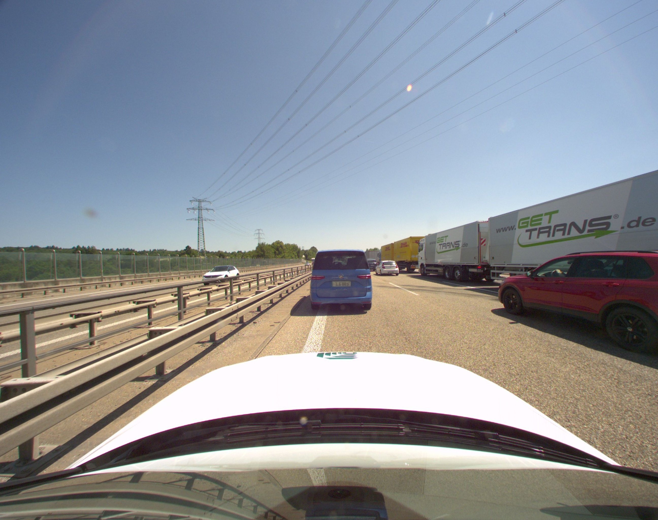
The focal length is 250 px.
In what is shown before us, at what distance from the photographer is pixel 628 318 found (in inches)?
162

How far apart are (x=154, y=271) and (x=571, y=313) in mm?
39361

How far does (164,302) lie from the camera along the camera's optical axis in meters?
6.57

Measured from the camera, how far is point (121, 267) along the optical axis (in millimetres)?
27096

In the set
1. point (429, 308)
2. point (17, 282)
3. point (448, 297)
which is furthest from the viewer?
point (17, 282)

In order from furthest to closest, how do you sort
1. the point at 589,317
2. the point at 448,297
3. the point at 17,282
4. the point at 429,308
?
the point at 17,282, the point at 448,297, the point at 429,308, the point at 589,317

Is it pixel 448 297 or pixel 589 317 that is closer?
pixel 589 317

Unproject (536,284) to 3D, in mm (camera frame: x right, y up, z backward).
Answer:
(4799, -599, -5826)

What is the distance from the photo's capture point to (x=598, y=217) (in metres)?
7.56

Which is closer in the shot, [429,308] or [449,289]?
[429,308]

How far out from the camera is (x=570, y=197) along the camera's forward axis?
8.47 m

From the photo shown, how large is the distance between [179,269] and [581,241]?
42769 mm

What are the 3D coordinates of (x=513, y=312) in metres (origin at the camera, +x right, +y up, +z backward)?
(4.84, -1.45, -6.63)

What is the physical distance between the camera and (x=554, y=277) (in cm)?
541

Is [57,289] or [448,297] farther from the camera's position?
[57,289]

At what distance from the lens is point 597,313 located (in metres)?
4.49

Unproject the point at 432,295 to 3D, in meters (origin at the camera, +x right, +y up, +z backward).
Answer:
(4.18, -1.53, -10.43)

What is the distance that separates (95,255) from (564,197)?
3529cm

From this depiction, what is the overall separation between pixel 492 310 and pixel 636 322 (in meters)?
3.25

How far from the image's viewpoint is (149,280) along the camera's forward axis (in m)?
29.3

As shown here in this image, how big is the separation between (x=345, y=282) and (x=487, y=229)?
10.2m

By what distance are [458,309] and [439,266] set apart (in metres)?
14.7

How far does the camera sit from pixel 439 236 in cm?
1923
